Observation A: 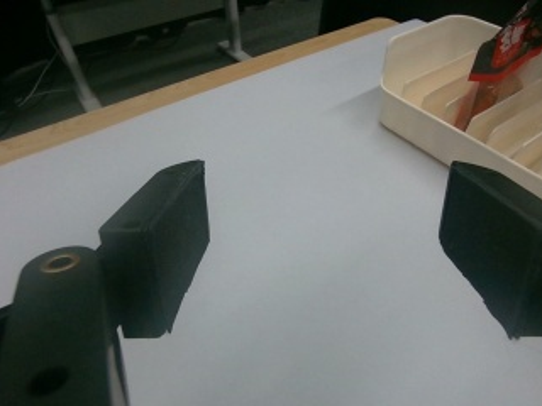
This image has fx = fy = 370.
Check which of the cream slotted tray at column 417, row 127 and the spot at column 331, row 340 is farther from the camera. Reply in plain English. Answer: Of the cream slotted tray at column 417, row 127 and the spot at column 331, row 340, the one with the larger depth is the cream slotted tray at column 417, row 127.
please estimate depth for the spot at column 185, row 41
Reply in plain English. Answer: The distance from the camera to the spot at column 185, row 41 is 83.0 in.
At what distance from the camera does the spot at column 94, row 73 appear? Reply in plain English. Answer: The spot at column 94, row 73 is at a depth of 73.4 in.
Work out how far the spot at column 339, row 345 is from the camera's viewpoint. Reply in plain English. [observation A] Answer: The camera sees the spot at column 339, row 345 at a depth of 9.7 in.
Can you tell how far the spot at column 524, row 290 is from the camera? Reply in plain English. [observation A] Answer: The spot at column 524, row 290 appears at a camera distance of 2.9 in.
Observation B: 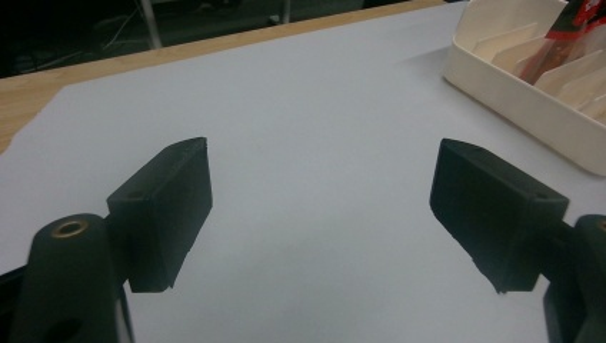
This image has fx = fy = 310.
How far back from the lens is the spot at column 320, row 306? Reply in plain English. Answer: From the lens, the spot at column 320, row 306 is about 8.0 in away.
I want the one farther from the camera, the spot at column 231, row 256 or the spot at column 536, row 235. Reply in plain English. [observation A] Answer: Of the spot at column 231, row 256 and the spot at column 536, row 235, the one farther from the camera is the spot at column 231, row 256.
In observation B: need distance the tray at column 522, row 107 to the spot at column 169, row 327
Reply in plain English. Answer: The spot at column 169, row 327 lies at a distance from the tray at column 522, row 107 of about 15.1 in.
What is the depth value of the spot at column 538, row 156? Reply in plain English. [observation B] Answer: The distance from the camera to the spot at column 538, row 156 is 12.7 in.
